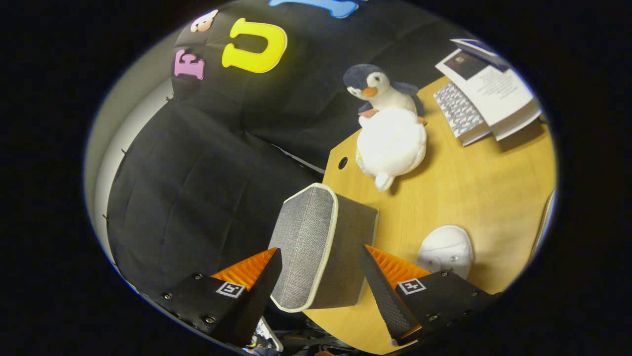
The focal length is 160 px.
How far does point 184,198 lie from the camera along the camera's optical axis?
0.758 metres

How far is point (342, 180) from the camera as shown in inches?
24.24

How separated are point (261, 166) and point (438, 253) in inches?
41.01

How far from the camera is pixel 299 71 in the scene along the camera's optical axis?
1.524ft

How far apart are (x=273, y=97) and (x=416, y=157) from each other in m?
0.682

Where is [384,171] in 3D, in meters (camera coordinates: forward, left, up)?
(0.328, -0.137, 0.031)

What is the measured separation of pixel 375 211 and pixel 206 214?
0.948 meters

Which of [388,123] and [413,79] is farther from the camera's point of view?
[413,79]

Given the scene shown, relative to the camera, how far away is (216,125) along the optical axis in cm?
91.4

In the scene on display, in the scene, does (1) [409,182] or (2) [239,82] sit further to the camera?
(2) [239,82]

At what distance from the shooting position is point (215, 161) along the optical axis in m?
0.902

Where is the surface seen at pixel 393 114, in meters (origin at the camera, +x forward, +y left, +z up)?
(0.285, -0.153, 0.167)

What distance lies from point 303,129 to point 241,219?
703mm

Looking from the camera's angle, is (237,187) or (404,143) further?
(237,187)

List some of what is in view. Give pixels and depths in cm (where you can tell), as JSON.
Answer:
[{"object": "grey box", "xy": [316, 244]}, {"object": "table", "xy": [474, 193]}, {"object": "white shoe", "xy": [447, 249], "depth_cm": 14.0}, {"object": "plush penguin", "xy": [391, 99], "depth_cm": 30.8}]

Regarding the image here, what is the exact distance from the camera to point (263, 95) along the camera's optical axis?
63.2 cm

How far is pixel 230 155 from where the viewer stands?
0.946m

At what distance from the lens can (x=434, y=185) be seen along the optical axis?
266mm
